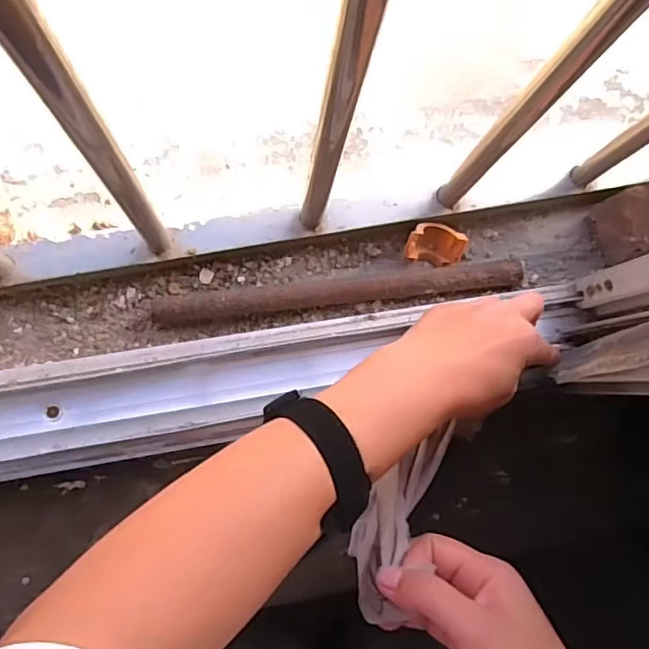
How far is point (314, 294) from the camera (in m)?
0.460
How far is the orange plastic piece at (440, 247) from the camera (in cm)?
48.2
